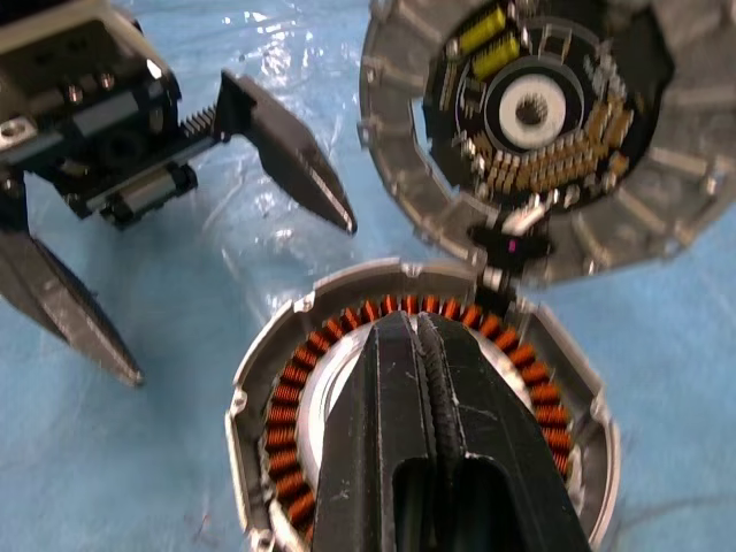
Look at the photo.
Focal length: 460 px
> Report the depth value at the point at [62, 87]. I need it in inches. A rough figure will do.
approx. 5 in
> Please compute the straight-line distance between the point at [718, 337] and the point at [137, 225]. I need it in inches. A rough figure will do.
approx. 9 in
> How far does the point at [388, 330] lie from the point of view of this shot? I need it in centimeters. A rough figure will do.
approx. 8 cm
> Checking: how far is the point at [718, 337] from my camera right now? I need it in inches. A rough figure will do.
approx. 6 in
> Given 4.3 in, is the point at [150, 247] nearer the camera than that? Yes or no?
no
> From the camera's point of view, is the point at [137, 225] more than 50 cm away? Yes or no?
no
